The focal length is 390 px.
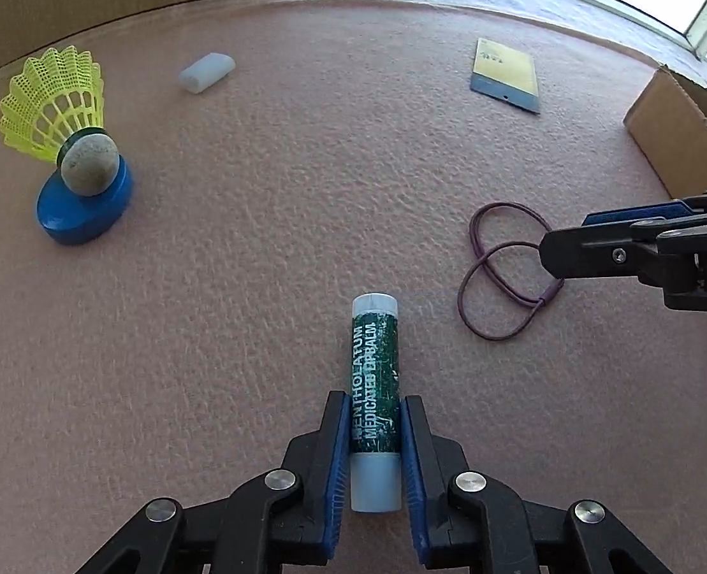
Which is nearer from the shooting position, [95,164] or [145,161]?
[95,164]

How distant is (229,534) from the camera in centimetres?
6.1

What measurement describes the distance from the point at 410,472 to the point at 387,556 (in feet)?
0.151

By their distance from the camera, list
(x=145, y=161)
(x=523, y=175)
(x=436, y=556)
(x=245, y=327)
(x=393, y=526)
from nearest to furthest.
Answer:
(x=436, y=556)
(x=393, y=526)
(x=245, y=327)
(x=145, y=161)
(x=523, y=175)

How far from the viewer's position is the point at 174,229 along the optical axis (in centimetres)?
15.2

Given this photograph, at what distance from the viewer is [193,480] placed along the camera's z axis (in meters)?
0.110

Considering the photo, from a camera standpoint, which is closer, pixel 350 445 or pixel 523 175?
pixel 350 445

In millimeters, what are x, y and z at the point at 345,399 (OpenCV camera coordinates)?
(-3, 34, 117)

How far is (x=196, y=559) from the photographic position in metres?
0.064

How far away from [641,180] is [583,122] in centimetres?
5.9

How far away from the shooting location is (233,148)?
0.176 metres

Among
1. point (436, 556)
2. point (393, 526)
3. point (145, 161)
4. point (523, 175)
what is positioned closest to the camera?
point (436, 556)

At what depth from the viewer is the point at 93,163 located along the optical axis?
124 millimetres

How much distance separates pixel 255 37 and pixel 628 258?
0.261 metres

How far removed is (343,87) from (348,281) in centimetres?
12.7

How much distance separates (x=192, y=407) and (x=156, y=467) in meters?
0.025

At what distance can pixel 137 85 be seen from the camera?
19.8cm

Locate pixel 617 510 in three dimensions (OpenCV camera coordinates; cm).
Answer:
(10.8, 9.2, 11.5)

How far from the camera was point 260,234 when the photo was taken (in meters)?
0.155

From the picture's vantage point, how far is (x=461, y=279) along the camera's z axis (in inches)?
6.12

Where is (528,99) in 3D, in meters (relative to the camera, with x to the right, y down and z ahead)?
(0.117, -0.130, 0.227)

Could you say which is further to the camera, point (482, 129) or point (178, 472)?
point (482, 129)

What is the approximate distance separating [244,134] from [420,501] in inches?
6.95
